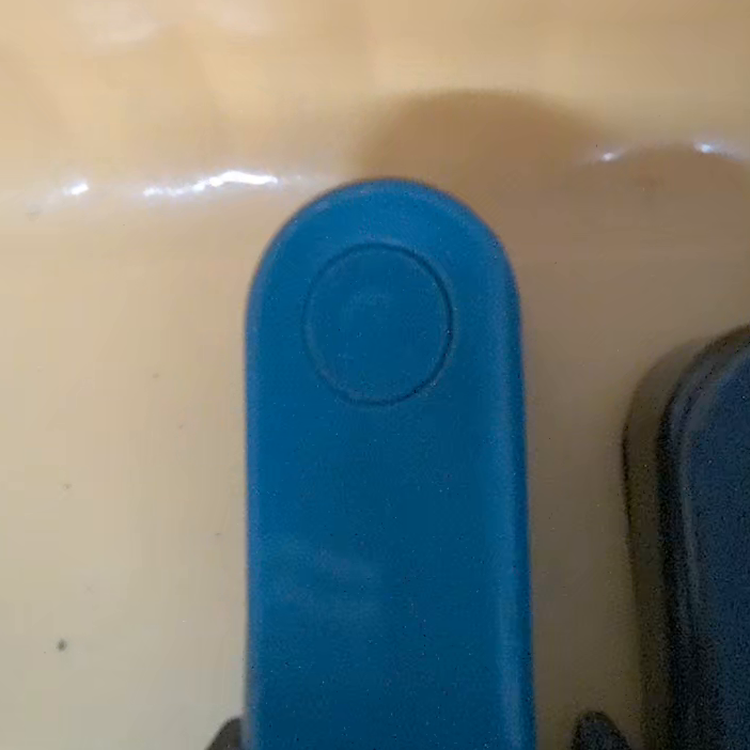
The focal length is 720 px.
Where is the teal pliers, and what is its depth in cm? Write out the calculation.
Position in the image: (386, 545)
Edge pixels: (248, 587), (529, 587)
Size in pixels = 529 - 248 = 281 px
Physical size ≈ 2.9 cm
Depth = focal length × physical size / size in pixels = 720 × 2.9 / 281 = 7.4 cm
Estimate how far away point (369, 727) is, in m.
0.072
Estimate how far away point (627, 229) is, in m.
0.100
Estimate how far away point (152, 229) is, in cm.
9.9
